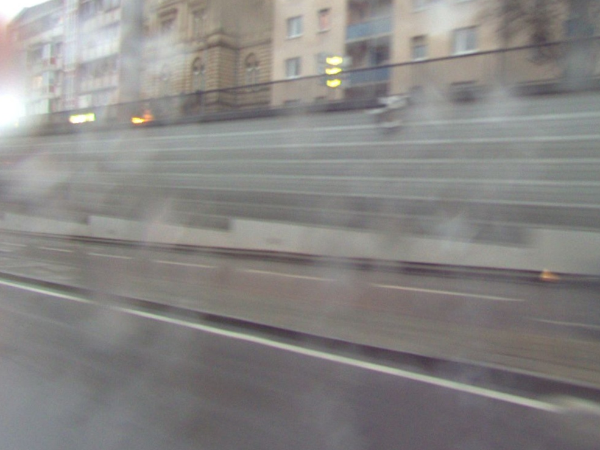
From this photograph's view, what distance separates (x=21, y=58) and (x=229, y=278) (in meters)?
66.0

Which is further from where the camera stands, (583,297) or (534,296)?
(534,296)

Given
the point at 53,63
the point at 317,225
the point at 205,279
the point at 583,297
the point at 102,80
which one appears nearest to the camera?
the point at 583,297

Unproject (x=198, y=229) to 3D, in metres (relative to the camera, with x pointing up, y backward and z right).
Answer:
(-0.18, -24.52, -3.88)

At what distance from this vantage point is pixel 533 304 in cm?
1376

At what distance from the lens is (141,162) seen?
28057 millimetres

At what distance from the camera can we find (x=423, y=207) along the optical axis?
16355 mm

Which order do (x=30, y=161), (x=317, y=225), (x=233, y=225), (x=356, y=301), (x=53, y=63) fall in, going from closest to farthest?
(x=356, y=301), (x=317, y=225), (x=233, y=225), (x=30, y=161), (x=53, y=63)

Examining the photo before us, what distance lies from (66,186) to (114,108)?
2721 centimetres

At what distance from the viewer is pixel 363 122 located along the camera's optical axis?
17922 millimetres

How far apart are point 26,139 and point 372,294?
28.1 m

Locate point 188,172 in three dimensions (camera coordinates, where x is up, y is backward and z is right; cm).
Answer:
(207, -2519, -440)

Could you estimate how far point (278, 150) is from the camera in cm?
2098

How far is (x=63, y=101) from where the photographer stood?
219ft

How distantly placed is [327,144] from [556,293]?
855cm

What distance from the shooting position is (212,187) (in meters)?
23.8

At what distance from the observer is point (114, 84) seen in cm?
5908

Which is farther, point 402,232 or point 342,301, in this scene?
point 342,301

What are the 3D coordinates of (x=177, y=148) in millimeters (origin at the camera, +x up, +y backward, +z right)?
(3101, -25754, -4959)

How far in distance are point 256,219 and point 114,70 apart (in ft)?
142

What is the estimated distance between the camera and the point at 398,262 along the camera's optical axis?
16909 mm

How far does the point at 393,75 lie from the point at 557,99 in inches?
910

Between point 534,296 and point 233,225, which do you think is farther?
point 233,225
